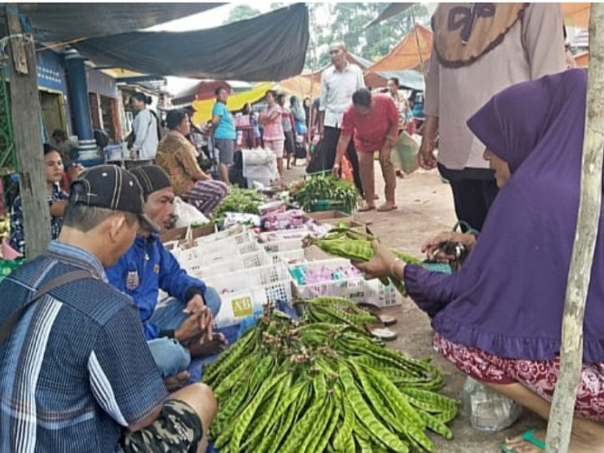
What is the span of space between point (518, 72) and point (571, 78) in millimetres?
1326

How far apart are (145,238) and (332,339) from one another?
1.20 meters

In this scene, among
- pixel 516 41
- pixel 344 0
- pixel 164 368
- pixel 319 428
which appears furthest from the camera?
pixel 344 0

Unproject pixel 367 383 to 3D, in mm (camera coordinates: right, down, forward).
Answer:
(300, 723, 2612)

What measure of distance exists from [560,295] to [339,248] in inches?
51.1

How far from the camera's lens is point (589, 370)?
7.18 ft

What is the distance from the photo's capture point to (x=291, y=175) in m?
14.4

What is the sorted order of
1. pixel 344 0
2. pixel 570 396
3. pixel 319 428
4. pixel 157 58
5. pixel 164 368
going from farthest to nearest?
1. pixel 157 58
2. pixel 344 0
3. pixel 164 368
4. pixel 319 428
5. pixel 570 396

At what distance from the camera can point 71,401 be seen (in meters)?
1.65

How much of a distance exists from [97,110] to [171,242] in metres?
12.4

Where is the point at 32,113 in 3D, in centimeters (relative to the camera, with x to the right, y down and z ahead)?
(-174, -73, 365)

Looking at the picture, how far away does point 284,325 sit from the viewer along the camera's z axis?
9.31 ft

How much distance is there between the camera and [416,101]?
19463 millimetres

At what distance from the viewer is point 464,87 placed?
3.75m

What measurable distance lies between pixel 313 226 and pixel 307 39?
3329mm

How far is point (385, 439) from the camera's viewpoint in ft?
7.82

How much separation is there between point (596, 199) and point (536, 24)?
243cm

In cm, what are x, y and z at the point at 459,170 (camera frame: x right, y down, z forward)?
(107, -38, 386)

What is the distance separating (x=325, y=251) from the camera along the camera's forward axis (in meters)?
3.34

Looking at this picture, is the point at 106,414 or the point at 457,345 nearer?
the point at 106,414

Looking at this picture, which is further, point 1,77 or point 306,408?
point 1,77

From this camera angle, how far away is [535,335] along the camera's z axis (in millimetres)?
2213
